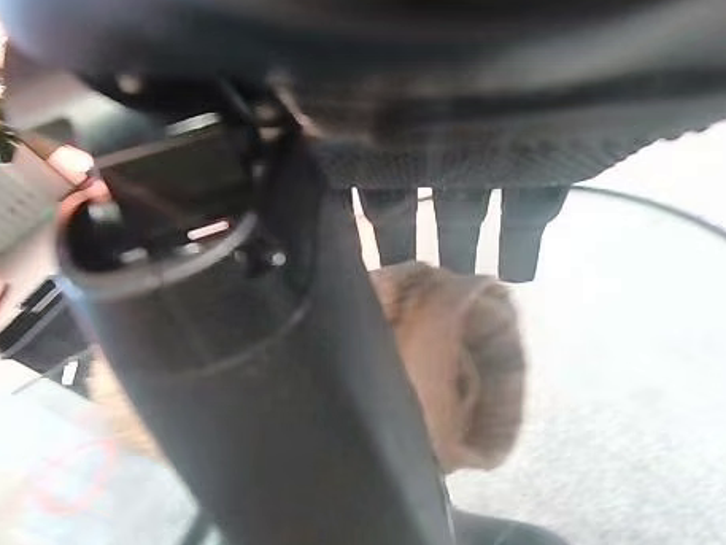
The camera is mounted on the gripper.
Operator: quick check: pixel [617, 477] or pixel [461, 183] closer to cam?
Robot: It's pixel [461, 183].
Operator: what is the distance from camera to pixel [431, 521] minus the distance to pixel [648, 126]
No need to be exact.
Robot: By about 22 mm.
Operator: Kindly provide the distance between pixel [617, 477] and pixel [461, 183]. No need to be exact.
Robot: It's about 458 mm.
